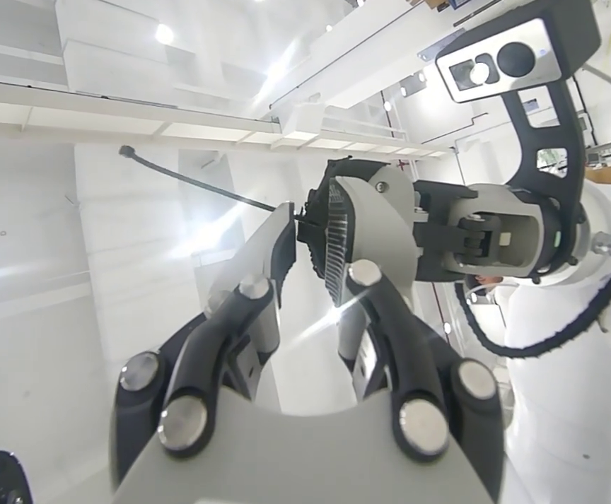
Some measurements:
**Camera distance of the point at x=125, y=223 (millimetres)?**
4382 millimetres.

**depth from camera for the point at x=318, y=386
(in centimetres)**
534.3 centimetres.

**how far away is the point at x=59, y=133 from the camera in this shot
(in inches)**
152.0 inches.

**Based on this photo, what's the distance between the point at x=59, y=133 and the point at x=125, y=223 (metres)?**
1.393 metres.

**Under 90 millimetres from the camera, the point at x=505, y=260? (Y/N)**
N.

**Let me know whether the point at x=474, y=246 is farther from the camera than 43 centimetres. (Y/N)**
N.

